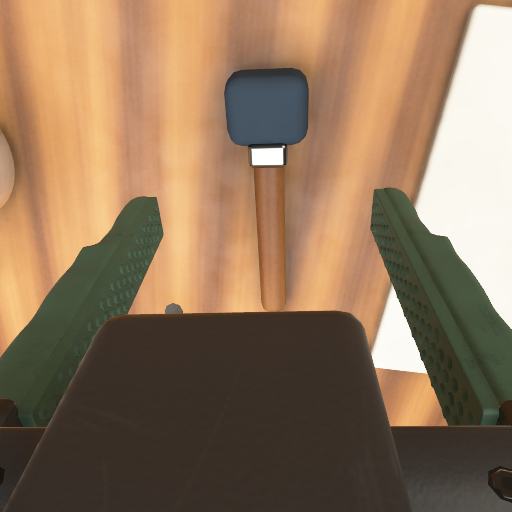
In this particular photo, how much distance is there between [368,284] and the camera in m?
0.279

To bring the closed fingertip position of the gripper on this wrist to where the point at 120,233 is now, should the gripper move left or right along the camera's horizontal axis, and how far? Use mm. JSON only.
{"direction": "left", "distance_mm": 47}

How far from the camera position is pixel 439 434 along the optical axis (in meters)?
0.060

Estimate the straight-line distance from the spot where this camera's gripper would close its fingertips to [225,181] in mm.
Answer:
90

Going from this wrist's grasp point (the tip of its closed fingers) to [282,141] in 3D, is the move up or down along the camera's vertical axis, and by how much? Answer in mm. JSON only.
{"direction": "up", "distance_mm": 39}

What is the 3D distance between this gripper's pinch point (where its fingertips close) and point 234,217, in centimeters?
9.6

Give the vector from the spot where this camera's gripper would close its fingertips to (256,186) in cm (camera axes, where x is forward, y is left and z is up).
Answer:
(6.3, 0.3, 2.0)

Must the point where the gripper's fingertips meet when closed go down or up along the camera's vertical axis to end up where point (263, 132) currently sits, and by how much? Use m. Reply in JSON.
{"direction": "up", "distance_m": 0.042}

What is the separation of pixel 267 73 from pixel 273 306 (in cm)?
13.8

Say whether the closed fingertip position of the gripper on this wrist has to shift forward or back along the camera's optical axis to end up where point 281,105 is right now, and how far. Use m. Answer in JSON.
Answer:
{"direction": "forward", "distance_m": 0.034}

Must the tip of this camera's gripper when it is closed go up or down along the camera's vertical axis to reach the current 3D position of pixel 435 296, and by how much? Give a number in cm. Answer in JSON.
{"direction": "down", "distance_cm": 2.6}

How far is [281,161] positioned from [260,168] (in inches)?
0.47

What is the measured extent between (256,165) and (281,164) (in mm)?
13

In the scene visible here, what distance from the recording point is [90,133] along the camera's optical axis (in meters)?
0.243

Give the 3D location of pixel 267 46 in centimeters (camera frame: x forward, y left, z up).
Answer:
(21.5, -0.6, 10.3)

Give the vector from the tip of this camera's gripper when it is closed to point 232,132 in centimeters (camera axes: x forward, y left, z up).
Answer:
(4.4, 1.5, 4.3)

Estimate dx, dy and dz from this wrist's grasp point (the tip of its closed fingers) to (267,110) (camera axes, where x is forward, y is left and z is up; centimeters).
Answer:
(3.6, -0.2, 5.1)

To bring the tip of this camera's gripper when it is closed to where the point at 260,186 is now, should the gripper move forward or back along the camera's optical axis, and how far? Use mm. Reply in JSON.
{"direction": "forward", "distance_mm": 61}

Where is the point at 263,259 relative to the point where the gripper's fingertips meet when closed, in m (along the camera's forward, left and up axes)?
(0.089, -0.001, -0.019)

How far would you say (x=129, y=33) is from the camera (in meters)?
0.217
